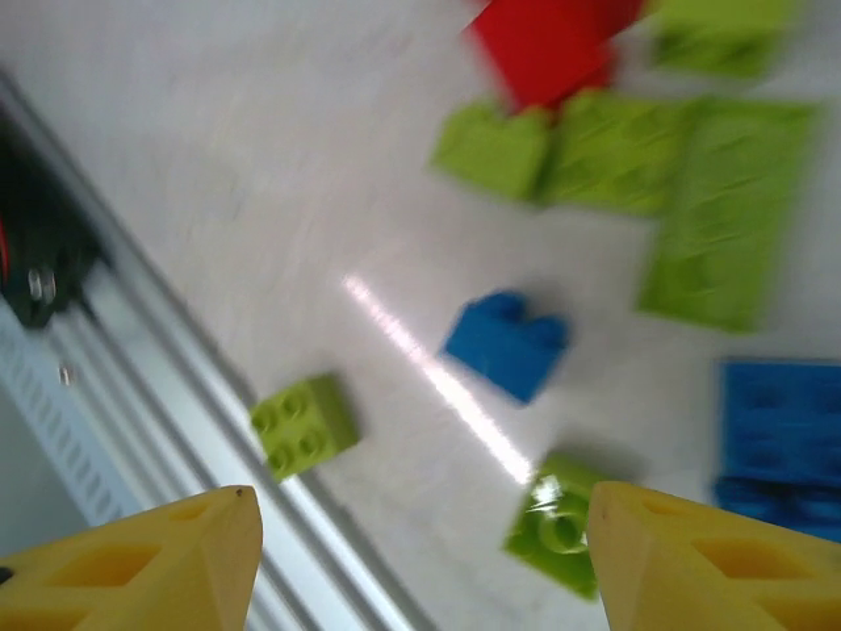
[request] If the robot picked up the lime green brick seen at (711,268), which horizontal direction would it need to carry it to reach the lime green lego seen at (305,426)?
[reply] left
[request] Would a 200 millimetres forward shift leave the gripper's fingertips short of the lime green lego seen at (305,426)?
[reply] no
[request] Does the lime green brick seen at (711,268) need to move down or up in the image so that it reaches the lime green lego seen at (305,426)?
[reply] down
